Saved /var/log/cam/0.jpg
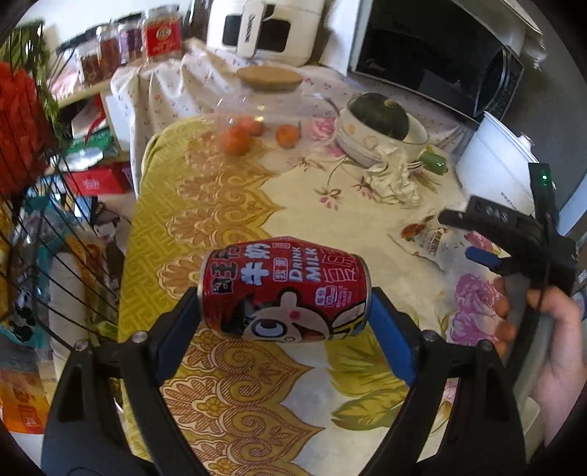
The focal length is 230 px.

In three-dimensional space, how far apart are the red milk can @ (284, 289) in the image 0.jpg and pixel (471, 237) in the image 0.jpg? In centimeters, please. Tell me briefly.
roughly 37.0 centimeters
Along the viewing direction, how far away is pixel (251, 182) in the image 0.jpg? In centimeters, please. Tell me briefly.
The depth is 27.9 centimeters.
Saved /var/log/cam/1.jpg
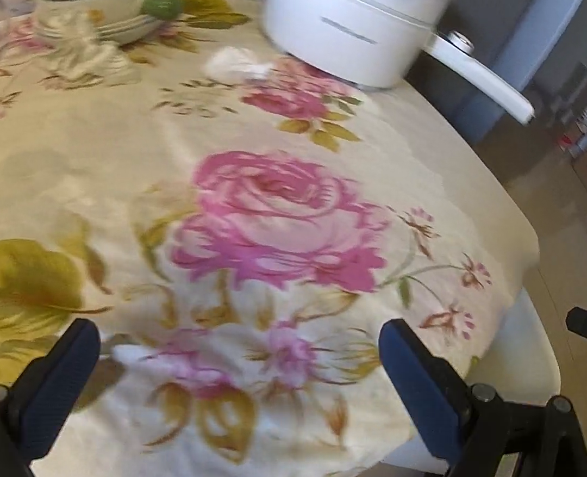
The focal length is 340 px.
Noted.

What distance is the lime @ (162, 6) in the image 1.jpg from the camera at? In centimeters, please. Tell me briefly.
24.5 centimeters.
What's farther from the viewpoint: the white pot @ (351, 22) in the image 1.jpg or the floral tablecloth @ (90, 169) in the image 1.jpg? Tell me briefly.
The white pot is further.
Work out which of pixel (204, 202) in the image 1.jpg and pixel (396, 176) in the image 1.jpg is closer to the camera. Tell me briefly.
The nearer one is pixel (204, 202) in the image 1.jpg.
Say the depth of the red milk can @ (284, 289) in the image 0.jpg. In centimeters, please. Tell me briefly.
It's 10.2 centimeters away.
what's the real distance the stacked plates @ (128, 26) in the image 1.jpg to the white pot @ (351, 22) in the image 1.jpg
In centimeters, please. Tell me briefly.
Somewhere around 23.5 centimeters.
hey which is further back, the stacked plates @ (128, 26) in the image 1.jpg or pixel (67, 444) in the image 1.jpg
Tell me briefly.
The stacked plates @ (128, 26) in the image 1.jpg is further.
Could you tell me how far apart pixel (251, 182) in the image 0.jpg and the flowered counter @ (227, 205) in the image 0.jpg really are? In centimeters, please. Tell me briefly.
They're about 4.7 centimeters apart.
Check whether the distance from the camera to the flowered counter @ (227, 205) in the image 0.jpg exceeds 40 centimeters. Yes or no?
no
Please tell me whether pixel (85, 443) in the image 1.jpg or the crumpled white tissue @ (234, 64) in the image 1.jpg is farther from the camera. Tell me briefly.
The more distant is the crumpled white tissue @ (234, 64) in the image 1.jpg.
